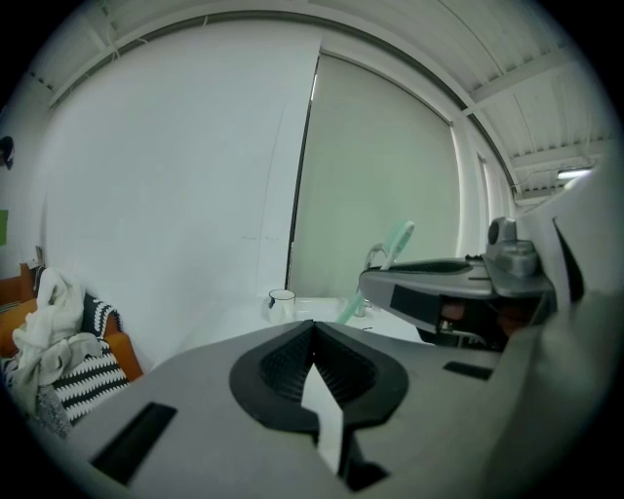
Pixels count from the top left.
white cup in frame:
1
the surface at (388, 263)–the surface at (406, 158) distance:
1.089 meters
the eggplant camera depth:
eggplant not visible
